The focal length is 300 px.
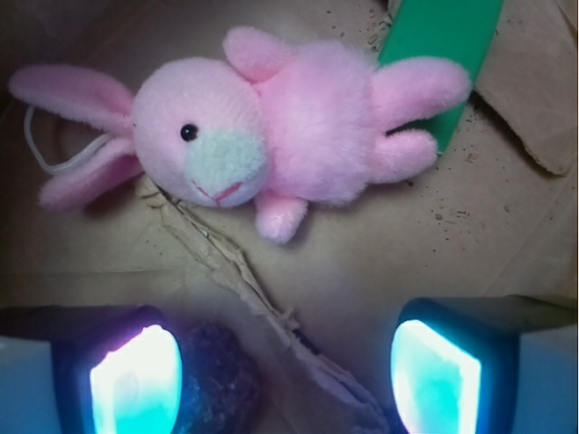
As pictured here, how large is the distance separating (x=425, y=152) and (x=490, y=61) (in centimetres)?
6.5

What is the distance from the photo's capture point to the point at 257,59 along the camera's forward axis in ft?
0.234

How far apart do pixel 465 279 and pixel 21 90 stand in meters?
0.151

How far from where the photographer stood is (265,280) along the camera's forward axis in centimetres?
10.2

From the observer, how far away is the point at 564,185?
10.5cm

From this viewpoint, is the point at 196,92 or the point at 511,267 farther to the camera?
the point at 511,267

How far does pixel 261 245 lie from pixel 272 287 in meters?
0.015

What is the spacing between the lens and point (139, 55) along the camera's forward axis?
0.342ft

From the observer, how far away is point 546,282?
3.98 inches

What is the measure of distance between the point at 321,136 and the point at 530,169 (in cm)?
9.3

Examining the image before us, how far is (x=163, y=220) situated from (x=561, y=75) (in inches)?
6.53

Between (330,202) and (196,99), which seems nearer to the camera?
(196,99)

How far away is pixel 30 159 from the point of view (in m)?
0.095

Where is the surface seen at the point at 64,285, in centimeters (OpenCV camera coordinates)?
(-7.1, 2.2, 9.7)

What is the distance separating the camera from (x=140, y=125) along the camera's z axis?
0.237 ft

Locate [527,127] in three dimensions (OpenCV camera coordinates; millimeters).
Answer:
(95, -36, 104)

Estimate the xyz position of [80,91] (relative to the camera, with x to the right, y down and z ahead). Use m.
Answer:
(-0.051, -0.033, 0.073)

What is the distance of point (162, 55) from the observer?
105mm

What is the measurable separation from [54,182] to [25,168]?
1.12 inches

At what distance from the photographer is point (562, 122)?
105 millimetres

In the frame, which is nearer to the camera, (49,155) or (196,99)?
(196,99)
